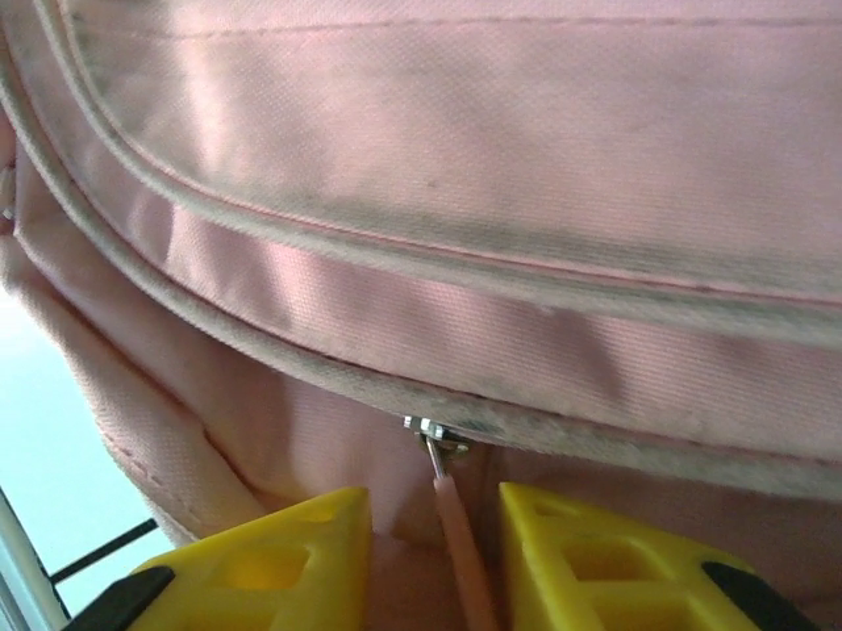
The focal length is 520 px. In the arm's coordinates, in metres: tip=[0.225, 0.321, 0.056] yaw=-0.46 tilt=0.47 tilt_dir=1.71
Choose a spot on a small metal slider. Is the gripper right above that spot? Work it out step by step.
Small metal slider: pixel (438, 431)
Where the gripper would land: (434, 508)
Offset right in the image ≈ 0.001 m
Offset up in the image ≈ 0.015 m
Image right, in the arm's axes = (cos(yaw), sin(yaw)) = (cos(-0.46), sin(-0.46)) = (0.896, -0.444)
Image up, in the arm's axes = (-sin(yaw), cos(yaw)) = (0.444, 0.896)
Move = offset right × image right + offset up × image up = 0.001 × (0.896, -0.444) + 0.015 × (0.444, 0.896) = (0.008, 0.013) m
Goal = tip + move = (0.225, 0.321) + (0.008, 0.013) = (0.233, 0.334) m
Length of the move = √(0.008² + 0.013²) = 0.015 m
Lined up (within 0.02 m)? 0.015 < 0.02, so yes
